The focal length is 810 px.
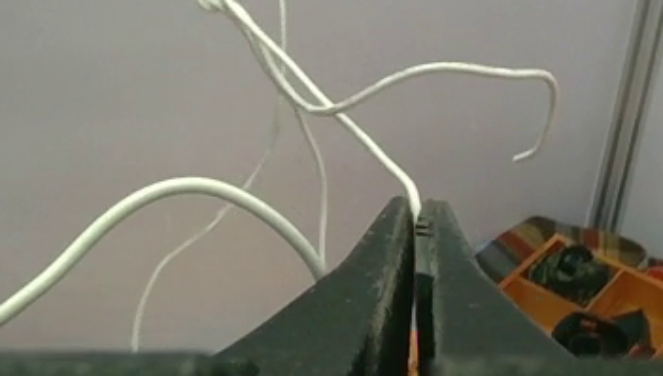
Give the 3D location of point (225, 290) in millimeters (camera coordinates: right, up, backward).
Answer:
(-98, -97, -826)

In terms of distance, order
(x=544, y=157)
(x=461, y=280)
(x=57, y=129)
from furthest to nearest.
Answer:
(x=544, y=157) > (x=57, y=129) > (x=461, y=280)

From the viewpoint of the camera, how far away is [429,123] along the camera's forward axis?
0.842 meters

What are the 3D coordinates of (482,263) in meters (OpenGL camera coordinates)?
(0.173, -0.085, -0.917)

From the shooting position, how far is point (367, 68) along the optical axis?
2.568 feet

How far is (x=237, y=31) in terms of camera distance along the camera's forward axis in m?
0.714

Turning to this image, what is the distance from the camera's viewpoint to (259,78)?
0.743 metres

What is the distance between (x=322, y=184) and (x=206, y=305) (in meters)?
0.160

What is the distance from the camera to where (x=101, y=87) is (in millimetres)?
692

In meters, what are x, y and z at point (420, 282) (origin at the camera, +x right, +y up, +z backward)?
(0.012, -0.012, -0.107)

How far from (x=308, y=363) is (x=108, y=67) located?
0.644 meters

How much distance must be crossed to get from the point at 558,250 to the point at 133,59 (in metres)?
0.476

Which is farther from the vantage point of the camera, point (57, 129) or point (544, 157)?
point (544, 157)

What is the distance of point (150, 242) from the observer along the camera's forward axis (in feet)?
2.539

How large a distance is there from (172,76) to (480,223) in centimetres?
40.0

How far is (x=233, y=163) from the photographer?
0.772 metres

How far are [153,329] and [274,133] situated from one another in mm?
220

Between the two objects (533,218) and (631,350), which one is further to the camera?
(533,218)

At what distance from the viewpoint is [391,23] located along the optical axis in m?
0.771

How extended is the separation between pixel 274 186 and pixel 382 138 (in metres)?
0.122

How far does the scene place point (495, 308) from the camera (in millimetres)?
93

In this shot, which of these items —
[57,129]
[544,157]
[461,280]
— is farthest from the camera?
[544,157]

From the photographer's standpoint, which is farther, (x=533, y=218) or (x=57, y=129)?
(x=533, y=218)
